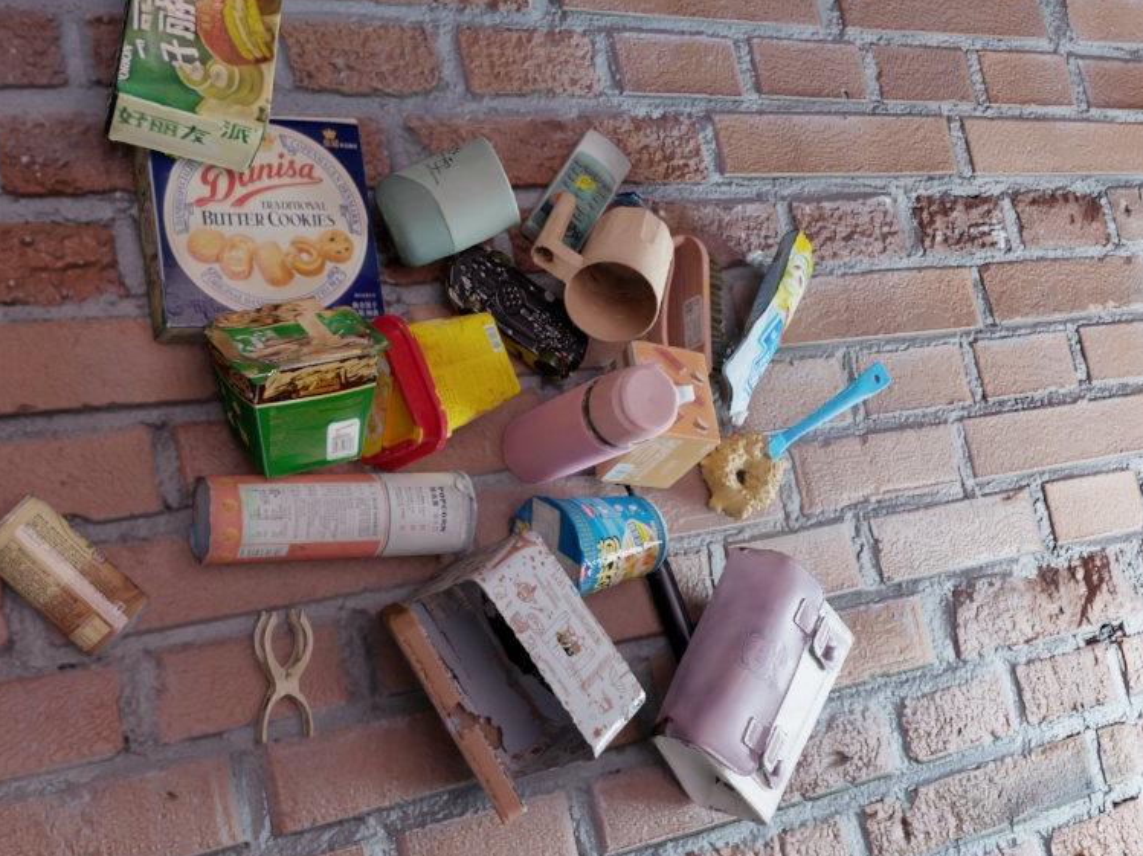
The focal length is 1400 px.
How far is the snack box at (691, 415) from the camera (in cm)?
124.5
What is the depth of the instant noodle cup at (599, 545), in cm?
120.6
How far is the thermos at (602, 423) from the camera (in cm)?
116.7
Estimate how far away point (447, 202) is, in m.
1.161
